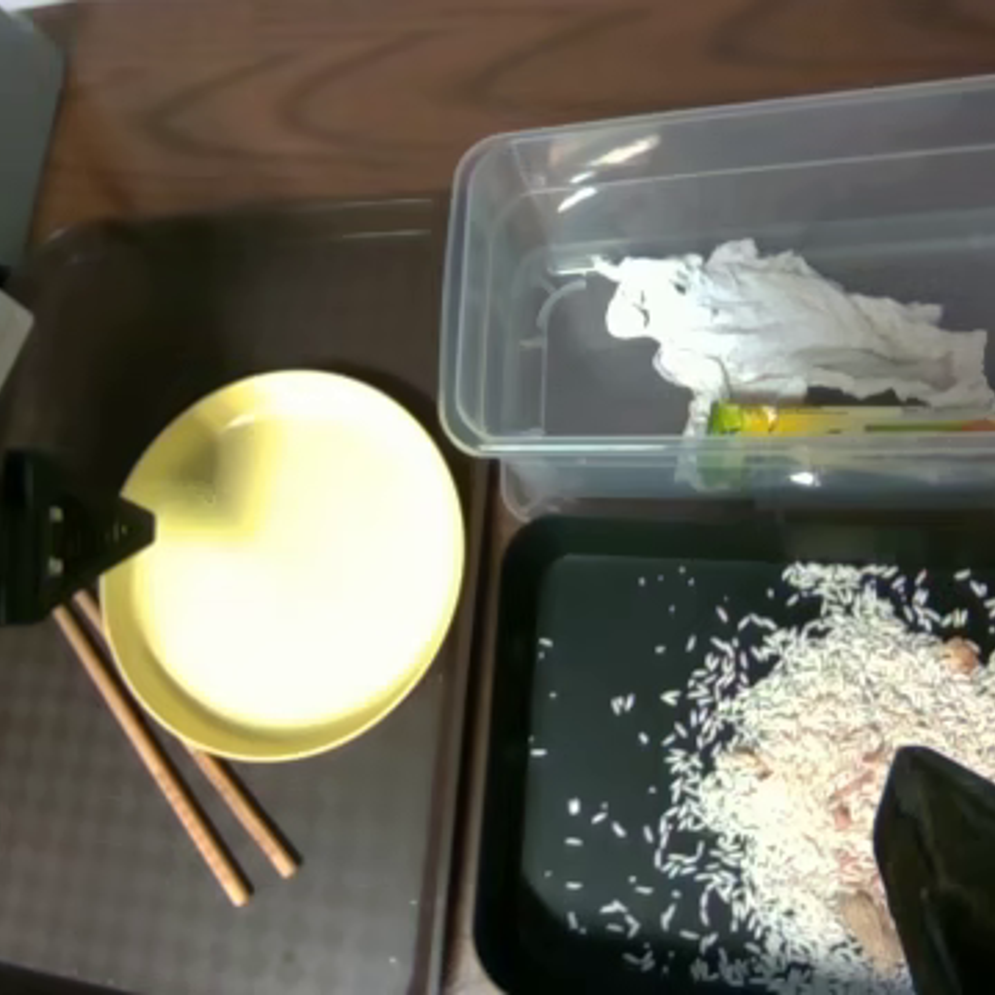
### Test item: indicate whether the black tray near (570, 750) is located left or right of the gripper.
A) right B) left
A

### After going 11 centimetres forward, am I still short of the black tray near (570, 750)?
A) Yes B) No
A

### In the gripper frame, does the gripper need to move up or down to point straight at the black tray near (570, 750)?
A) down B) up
A

